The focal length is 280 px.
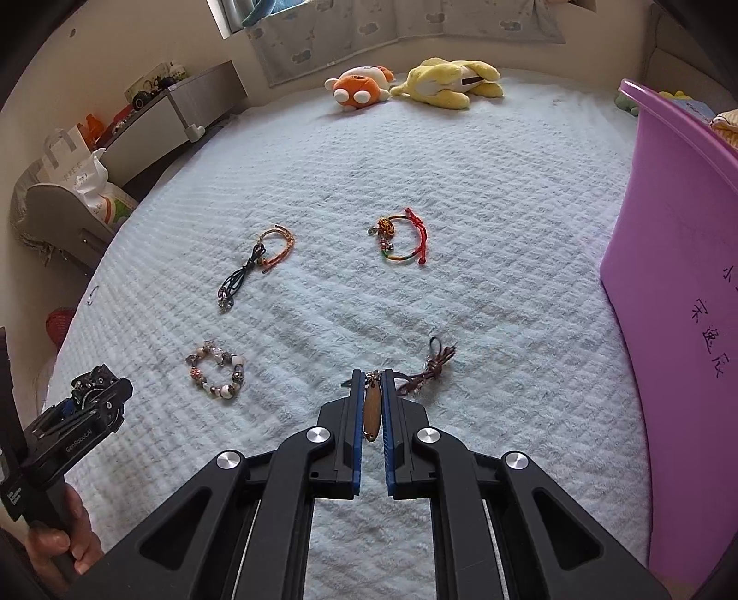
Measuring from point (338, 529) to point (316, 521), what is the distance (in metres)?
0.016

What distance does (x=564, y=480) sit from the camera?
0.134m

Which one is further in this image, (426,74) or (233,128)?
(233,128)

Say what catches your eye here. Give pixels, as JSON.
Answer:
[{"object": "brown cord necklace", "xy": [431, 367]}, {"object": "black-and-orange cord bracelet", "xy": [258, 263]}, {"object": "purple bin", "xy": [669, 277]}, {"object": "red string bracelet", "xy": [404, 243]}, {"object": "beaded bracelet", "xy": [217, 372]}]

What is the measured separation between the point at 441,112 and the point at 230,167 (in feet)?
1.508

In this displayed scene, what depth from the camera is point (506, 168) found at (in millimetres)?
315

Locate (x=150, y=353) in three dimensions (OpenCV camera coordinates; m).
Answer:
(-0.273, 0.047, 0.272)

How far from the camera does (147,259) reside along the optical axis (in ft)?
1.286

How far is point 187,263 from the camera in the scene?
34.6 cm

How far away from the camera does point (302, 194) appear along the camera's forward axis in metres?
0.362

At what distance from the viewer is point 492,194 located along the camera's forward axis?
0.941 ft

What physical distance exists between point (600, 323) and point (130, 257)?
2.443 feet

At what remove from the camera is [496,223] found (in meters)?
0.264

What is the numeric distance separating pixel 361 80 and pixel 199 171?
0.460 metres

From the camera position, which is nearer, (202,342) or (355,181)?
(202,342)

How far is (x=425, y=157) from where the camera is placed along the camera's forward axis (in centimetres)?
34.9

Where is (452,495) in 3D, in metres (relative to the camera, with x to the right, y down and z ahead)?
(0.018, 0.039, 0.051)

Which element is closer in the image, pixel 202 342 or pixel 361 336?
pixel 361 336
